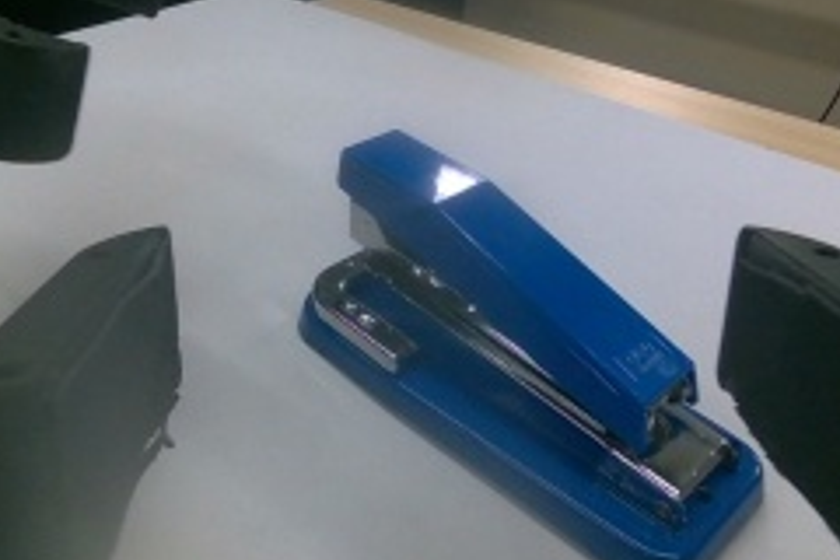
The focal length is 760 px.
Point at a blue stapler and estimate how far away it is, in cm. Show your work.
Location: (467, 320)
Edge pixels: (355, 227), (729, 533)
Size in pixels = sqrt((729 - 355)^2 + (533 - 227)^2) = 483 px
Actual size ≈ 12.7 cm
Distance = focal length * actual size / size in pixels = 760 * 12.7 / 483 = 20.0 cm
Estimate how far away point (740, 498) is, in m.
0.175
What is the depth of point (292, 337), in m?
0.238
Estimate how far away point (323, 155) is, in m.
0.343
